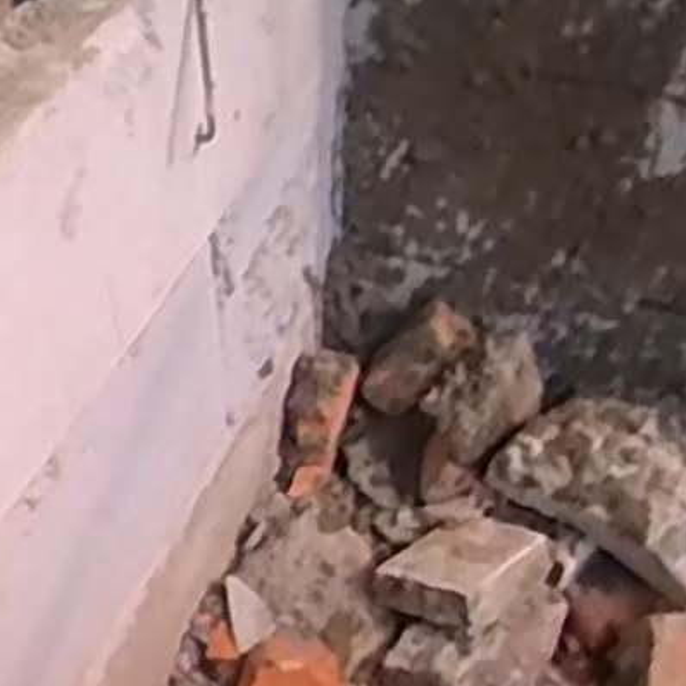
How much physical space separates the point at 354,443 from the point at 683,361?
294 mm

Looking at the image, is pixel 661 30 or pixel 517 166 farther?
pixel 517 166

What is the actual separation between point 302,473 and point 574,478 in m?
0.244

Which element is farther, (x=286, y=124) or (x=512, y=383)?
(x=512, y=383)

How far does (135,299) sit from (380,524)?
436 millimetres

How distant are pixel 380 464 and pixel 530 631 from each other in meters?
0.208

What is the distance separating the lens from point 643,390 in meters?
1.130

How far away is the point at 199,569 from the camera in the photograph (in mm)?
996

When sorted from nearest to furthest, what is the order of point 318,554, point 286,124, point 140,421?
point 140,421
point 286,124
point 318,554

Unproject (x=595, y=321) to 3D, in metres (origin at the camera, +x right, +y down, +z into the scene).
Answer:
(0.219, -0.019, 1.110)

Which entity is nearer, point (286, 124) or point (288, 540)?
point (286, 124)

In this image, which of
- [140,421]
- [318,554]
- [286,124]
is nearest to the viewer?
[140,421]

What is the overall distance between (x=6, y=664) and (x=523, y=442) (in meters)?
0.499

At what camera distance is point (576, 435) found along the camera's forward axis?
103.8 cm

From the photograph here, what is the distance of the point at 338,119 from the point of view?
105.7cm

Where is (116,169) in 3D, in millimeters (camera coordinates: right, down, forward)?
(-127, -97, 670)

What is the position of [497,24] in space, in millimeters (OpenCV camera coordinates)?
(117, -245, 964)

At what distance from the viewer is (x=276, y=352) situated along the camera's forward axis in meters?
1.048

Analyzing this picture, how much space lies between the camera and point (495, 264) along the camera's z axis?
1.107 metres

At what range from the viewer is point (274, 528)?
1049 mm

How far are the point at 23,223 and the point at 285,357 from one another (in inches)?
19.98

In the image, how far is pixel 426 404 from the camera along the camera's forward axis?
104.8 cm

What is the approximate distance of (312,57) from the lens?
37.01 inches
